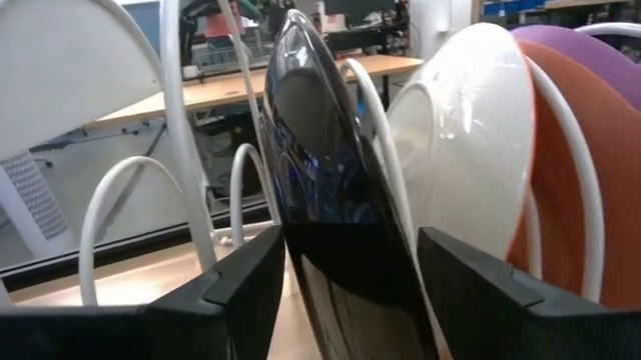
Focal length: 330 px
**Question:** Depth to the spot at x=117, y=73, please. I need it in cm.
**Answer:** about 16.9 cm

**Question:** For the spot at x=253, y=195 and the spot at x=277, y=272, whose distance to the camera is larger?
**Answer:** the spot at x=253, y=195

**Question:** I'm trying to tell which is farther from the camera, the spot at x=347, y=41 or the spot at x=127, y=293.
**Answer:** the spot at x=347, y=41

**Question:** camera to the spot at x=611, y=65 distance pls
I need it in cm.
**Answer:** about 14.2 cm

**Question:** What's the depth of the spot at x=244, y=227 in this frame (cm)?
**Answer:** about 38.0 cm

